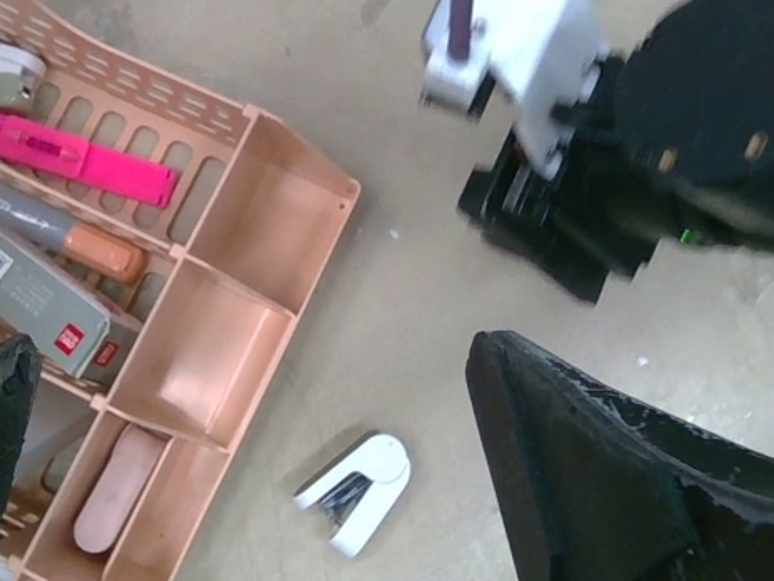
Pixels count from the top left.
To grasp the small white stapler at (359,486), what opening width is needed, in cm? Tell me briefly.

Something like 5.3cm.

Could you work out the distance between the pink stapler at (10,137) and the small white stapler at (359,486), in cm? Tell me briefly.

Estimated: 27.9cm.

